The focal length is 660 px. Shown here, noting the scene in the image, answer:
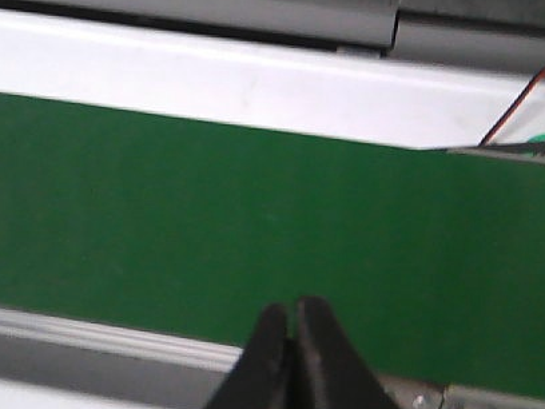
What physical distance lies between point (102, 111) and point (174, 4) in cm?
20.9

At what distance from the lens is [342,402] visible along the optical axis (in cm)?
8.0

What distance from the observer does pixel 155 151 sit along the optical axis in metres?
0.39

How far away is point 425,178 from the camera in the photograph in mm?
374

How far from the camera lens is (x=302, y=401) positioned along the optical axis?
9.3cm

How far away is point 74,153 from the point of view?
1.270ft

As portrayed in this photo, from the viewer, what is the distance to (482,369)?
0.968 feet

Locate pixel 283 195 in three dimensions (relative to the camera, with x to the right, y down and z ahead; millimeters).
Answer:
(6, -5, 366)

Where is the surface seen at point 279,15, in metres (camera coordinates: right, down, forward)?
(0.006, -0.165, 0.568)

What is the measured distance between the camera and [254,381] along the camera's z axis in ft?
0.28

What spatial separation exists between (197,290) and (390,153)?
144mm

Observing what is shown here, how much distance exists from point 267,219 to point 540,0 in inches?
11.37

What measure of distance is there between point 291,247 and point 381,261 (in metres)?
0.05

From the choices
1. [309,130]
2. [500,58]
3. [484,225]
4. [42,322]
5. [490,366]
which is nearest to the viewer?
[490,366]

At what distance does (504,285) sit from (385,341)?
6.9 cm

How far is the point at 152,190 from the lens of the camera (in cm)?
36.8

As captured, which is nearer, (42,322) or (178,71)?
(42,322)

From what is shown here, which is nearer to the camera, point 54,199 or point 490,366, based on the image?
point 490,366

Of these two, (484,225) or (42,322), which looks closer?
(42,322)

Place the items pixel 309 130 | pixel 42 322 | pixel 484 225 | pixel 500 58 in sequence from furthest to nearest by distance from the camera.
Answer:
pixel 500 58
pixel 309 130
pixel 484 225
pixel 42 322

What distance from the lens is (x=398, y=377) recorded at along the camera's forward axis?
0.29 m

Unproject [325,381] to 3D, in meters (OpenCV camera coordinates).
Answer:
(0.007, 0.023, 0.086)

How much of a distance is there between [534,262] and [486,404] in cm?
8.5
